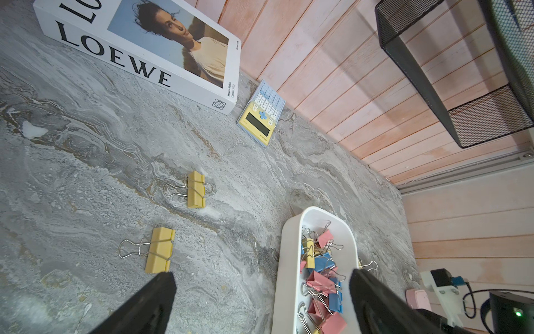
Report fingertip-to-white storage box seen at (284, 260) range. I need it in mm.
240 millimetres
